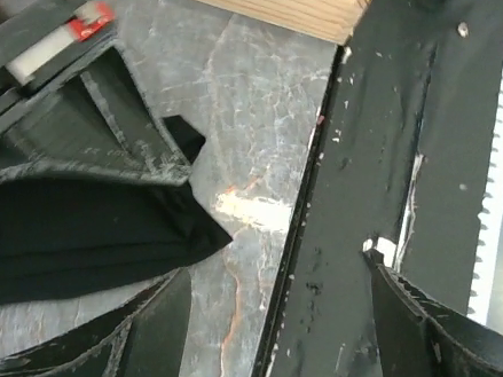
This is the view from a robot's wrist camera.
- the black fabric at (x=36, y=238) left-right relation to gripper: left
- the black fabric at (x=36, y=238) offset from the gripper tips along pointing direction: 2.5 in
